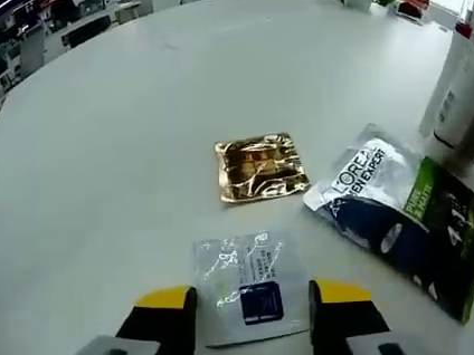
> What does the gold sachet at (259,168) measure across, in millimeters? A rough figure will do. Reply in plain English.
The gold sachet at (259,168) is approximately 62 millimetres in width.
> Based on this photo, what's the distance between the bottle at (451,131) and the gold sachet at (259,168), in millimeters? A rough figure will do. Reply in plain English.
The bottle at (451,131) and the gold sachet at (259,168) are 162 millimetres apart.
